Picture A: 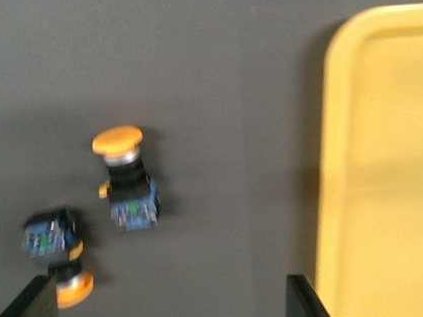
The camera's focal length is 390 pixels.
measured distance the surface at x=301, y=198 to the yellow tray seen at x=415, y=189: 9.4cm
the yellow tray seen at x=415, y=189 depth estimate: 33.4cm
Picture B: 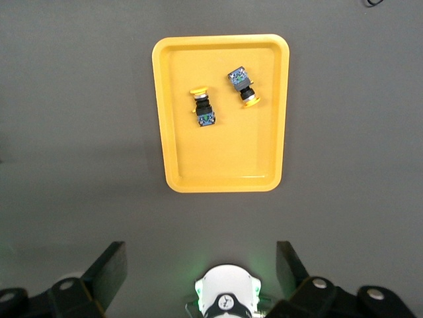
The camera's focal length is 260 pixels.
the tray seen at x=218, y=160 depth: 60.7cm
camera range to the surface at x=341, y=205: 64.1cm
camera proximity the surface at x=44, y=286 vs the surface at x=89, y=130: the surface at x=89, y=130
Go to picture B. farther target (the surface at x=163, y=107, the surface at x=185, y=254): the surface at x=185, y=254
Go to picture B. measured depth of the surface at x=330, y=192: 63.0cm
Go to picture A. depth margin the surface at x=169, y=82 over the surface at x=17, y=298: 16.9cm
